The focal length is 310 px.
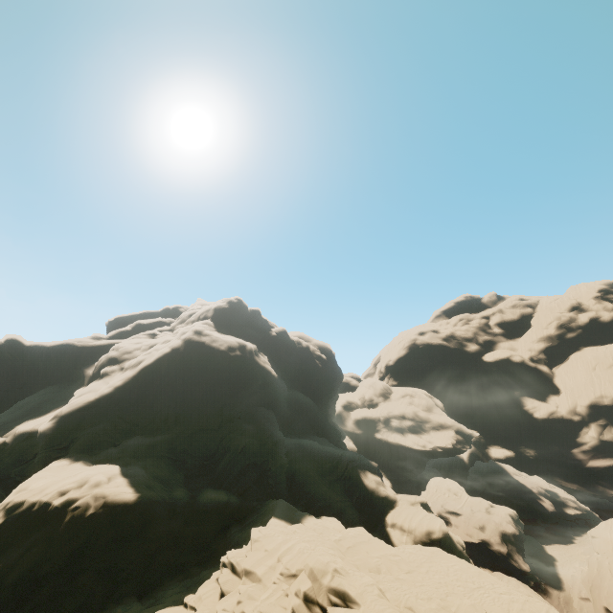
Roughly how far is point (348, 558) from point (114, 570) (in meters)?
15.2

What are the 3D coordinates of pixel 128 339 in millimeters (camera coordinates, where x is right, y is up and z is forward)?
(-26557, -4939, 45812)

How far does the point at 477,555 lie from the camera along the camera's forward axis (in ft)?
143

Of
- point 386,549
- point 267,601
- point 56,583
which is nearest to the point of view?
point 267,601

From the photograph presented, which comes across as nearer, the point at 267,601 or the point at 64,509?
the point at 267,601

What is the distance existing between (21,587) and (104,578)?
417 cm

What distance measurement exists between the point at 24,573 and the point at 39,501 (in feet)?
13.6

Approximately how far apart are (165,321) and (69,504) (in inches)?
1495

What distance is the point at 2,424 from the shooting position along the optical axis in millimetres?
31422

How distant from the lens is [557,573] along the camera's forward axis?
139 feet

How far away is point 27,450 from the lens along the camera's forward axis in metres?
28.0

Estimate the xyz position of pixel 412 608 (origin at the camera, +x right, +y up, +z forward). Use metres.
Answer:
(5.37, -15.34, 15.55)

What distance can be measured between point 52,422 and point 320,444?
31.0 m

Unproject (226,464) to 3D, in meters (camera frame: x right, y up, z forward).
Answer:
(-8.10, -15.95, 31.03)

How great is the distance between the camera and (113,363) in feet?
128

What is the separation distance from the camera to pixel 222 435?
34.2 meters

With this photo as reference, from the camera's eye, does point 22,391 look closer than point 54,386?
No

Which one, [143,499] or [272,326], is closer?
[143,499]

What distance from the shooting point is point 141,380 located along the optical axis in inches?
1357

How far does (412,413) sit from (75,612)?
72.3m

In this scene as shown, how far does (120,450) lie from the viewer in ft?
91.4

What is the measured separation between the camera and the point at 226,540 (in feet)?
79.5

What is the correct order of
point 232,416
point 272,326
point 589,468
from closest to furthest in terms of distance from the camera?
point 232,416 → point 272,326 → point 589,468
